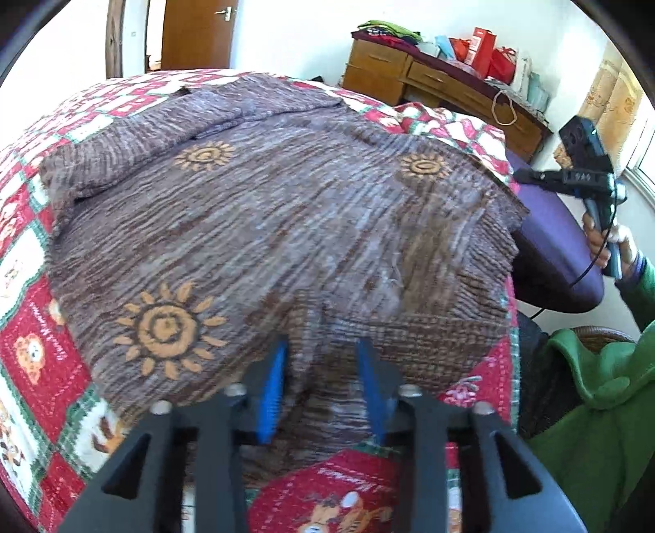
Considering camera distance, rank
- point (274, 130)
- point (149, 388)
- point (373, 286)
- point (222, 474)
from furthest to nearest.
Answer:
point (274, 130) > point (373, 286) > point (149, 388) > point (222, 474)

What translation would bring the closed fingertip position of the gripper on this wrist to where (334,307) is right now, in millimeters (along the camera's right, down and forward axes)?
(8, -20, 6)

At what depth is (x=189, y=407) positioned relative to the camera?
67mm

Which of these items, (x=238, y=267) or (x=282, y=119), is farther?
(x=282, y=119)

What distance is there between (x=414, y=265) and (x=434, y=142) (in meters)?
0.202

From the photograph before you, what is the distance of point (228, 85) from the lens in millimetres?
292

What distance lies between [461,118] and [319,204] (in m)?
0.531

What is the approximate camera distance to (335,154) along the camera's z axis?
0.736 ft

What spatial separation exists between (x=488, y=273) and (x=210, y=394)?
7.20 inches

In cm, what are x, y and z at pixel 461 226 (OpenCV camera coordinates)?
(10.8, -4.1, 16.7)

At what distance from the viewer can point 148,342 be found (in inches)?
3.78

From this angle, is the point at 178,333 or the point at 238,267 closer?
the point at 178,333

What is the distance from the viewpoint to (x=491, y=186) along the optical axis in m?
0.227

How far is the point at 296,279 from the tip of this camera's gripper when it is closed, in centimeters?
3.8

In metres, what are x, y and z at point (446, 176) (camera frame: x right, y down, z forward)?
(0.131, -0.107, 0.220)

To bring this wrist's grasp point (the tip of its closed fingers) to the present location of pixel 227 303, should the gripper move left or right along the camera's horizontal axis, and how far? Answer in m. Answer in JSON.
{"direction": "left", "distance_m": 0.046}

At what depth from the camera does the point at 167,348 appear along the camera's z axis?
98 mm

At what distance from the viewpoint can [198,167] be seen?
0.173 metres

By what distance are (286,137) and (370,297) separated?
0.610 feet

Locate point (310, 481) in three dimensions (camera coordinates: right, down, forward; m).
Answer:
(-0.005, 0.096, 0.092)

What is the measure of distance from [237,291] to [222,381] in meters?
0.046

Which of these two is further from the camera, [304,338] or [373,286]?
[373,286]

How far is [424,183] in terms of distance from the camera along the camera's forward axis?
21.5cm

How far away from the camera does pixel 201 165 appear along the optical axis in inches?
6.91

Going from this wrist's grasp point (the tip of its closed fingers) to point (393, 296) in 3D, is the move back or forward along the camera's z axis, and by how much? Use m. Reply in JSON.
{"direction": "forward", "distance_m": 0.022}

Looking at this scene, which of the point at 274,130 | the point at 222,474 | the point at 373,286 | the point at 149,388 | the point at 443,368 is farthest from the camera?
the point at 274,130

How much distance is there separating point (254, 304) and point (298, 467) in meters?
0.084
